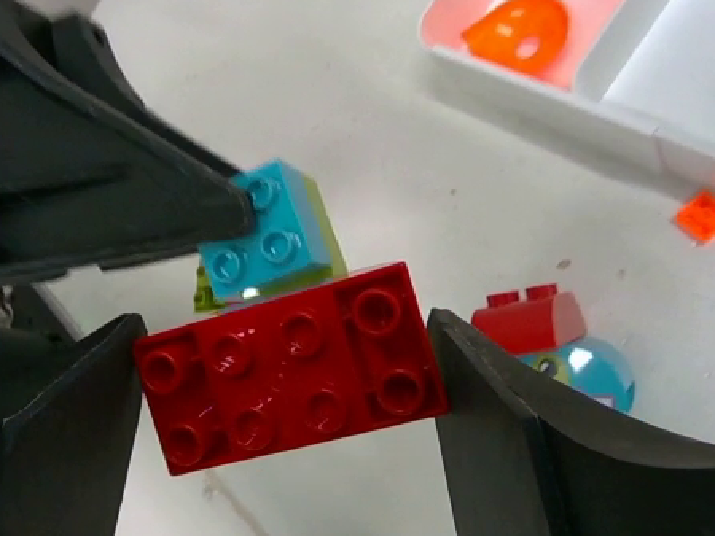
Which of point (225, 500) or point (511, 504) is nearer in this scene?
point (511, 504)

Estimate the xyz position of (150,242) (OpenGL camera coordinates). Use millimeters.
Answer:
(-57, 7, -169)

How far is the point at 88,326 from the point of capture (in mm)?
464

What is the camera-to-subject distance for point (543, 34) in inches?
12.25

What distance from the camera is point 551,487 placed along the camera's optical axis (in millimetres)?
76

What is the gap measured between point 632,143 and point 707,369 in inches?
3.75

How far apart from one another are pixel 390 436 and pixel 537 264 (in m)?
0.11

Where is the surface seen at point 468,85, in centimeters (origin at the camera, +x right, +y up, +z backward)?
(5.8, 9.6, -33.1)

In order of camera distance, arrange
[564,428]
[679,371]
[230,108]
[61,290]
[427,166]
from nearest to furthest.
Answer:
[564,428], [679,371], [427,166], [230,108], [61,290]

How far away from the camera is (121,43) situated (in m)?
0.55

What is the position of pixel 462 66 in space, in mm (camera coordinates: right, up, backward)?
(51, 98, -304)

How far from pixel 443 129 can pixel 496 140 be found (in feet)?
0.11

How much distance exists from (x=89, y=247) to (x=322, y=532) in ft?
0.70

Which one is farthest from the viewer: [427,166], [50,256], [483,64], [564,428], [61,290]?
[61,290]

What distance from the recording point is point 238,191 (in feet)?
0.56

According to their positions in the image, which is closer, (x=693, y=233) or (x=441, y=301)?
(x=693, y=233)

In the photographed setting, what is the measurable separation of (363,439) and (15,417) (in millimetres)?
254

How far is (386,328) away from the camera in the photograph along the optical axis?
0.12 meters

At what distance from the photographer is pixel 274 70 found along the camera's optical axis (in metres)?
0.43

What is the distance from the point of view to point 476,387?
0.11 m

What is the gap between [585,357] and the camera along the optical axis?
0.774 ft

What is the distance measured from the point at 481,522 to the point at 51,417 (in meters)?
0.07

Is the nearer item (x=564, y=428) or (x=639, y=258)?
(x=564, y=428)
